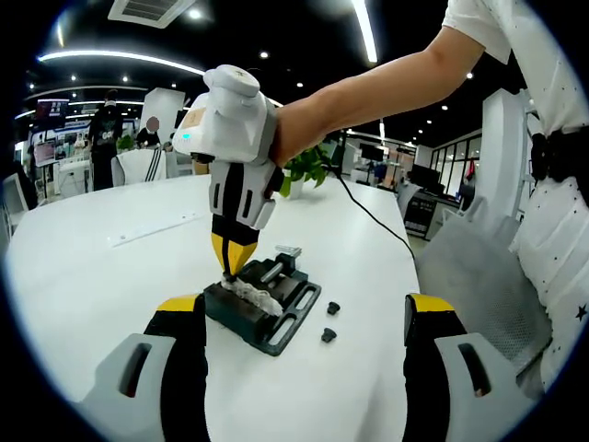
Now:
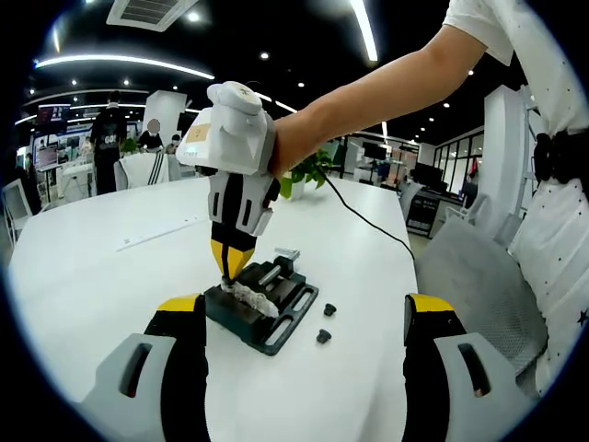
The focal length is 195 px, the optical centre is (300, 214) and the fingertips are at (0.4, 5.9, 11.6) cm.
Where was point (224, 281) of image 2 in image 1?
[225, 277]
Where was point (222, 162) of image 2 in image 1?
[218, 148]
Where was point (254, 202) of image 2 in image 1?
[255, 192]
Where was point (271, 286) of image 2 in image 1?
[273, 284]
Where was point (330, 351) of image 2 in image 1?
[334, 350]
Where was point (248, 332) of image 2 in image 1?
[250, 332]
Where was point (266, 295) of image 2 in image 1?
[269, 292]
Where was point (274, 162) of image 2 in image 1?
[276, 149]
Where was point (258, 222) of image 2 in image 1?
[259, 214]
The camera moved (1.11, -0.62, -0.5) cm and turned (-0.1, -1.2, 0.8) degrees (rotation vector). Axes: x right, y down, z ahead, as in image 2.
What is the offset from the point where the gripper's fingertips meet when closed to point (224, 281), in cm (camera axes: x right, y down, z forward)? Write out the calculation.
Match in image 1: (225, 277)
Lens distortion: small
With the camera's turn undone = (225, 277) rotated by (0.1, 1.2, -0.8) degrees = (231, 277)
Disparity in x = 231 - 224 = 7 px, too small to triangulate
Depth ≈ 22.6 cm
Right of the camera ≈ -9.9 cm
Down from the camera ≈ 8.6 cm
From the fingertips = (right, down, depth) - fingertips = (-9.9, 8.6, 22.6) - (0.4, 5.9, 11.6) = (-10.3, 2.7, 11.0) cm
Between the fingers? no
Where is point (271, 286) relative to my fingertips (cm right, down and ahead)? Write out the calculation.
Match in image 1: (273, 284)
Lens distortion: small
With the camera's turn undone = (273, 284) rotated by (0.1, 1.2, -0.8) degrees = (278, 284)
Disparity in x = 278 - 271 = 7 px, too small to triangulate
Depth ≈ 27.6 cm
Right of the camera ≈ -4.3 cm
Down from the camera ≈ 10.9 cm
From the fingertips = (right, down, depth) - fingertips = (-4.3, 10.9, 27.6) - (0.4, 5.9, 11.6) = (-4.7, 5.0, 16.0) cm
Between the fingers? no
